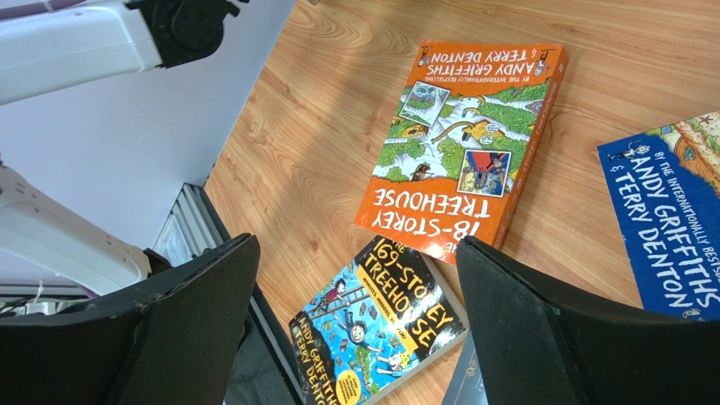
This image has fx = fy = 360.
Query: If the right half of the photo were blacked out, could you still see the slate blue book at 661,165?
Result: no
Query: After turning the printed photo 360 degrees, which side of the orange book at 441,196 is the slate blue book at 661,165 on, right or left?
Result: right
